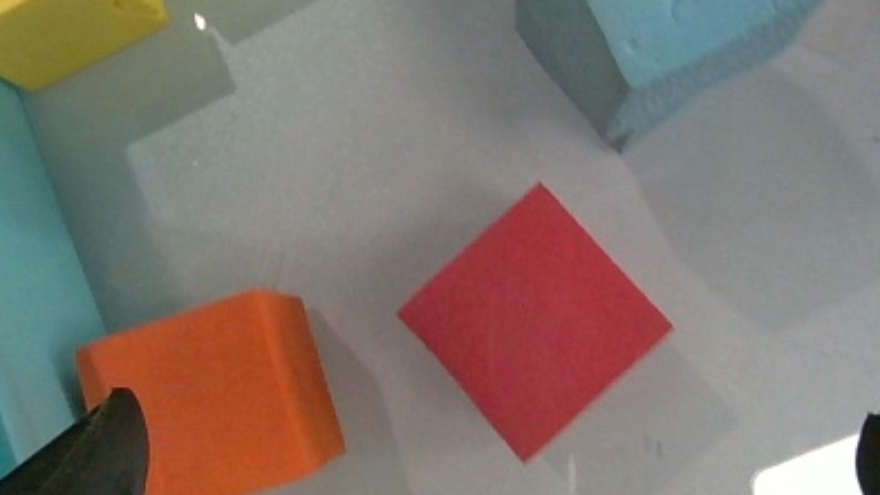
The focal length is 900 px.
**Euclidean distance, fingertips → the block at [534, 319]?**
16.2 cm

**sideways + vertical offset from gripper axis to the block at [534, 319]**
right by 2.6 cm and down by 8.1 cm

